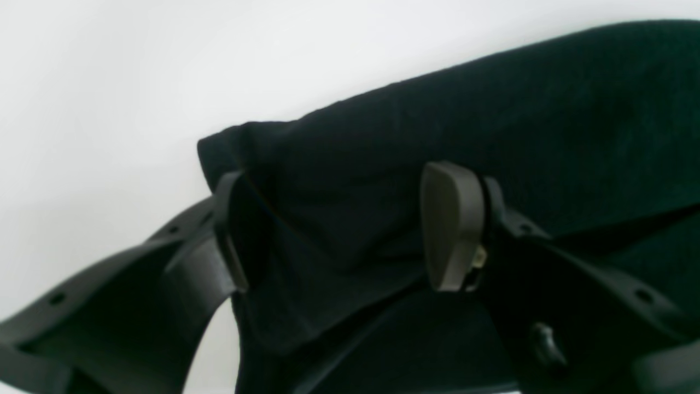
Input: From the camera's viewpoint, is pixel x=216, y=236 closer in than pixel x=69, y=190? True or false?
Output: True.
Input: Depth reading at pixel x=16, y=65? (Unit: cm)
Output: 11.7
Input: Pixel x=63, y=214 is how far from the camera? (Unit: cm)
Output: 13.3
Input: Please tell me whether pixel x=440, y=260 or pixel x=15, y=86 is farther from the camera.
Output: pixel x=15, y=86
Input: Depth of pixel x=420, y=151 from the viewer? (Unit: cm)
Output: 10.8
